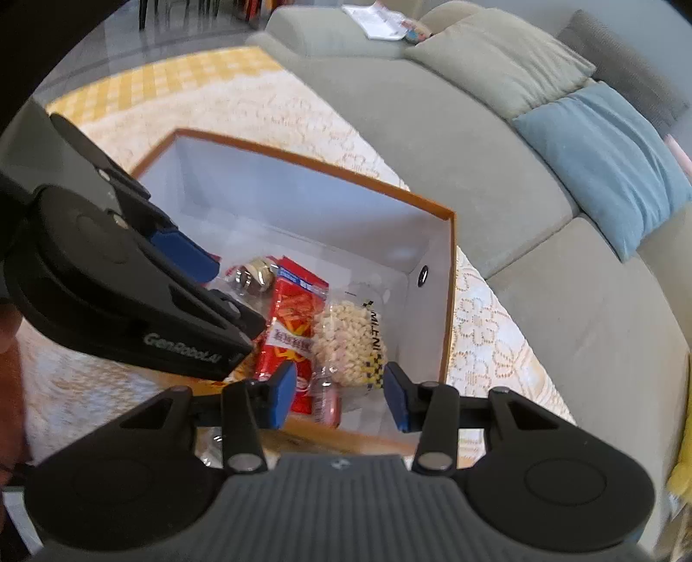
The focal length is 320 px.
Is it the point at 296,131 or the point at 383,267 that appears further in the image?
the point at 296,131

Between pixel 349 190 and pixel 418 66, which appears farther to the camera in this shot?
pixel 418 66

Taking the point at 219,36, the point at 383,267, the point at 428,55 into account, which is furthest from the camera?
the point at 219,36

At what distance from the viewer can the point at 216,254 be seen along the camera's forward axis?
0.35 metres

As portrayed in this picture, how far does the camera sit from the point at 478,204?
514mm

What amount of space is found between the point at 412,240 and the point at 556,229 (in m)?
0.41

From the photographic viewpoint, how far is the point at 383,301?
0.37 m

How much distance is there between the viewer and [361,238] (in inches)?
14.75

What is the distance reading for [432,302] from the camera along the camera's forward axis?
0.985 feet

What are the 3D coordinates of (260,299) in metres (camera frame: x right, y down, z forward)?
(-0.075, 0.008, 0.290)

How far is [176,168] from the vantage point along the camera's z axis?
28.7 cm

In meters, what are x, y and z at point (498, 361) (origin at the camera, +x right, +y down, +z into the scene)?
(0.194, 0.087, 0.362)

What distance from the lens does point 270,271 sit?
0.30m

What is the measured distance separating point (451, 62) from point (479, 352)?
0.84 meters

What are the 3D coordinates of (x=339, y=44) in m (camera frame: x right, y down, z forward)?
(-0.007, -0.718, 0.742)

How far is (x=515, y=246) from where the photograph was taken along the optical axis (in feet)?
1.62

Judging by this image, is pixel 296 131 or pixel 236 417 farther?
pixel 296 131

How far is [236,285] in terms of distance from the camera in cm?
29.1

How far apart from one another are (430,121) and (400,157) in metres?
0.17

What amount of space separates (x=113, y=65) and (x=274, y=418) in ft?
8.17

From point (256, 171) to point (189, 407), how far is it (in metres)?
0.30

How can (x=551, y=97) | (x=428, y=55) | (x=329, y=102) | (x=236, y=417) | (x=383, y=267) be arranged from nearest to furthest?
(x=236, y=417) → (x=383, y=267) → (x=329, y=102) → (x=551, y=97) → (x=428, y=55)

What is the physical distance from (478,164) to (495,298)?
0.31 meters
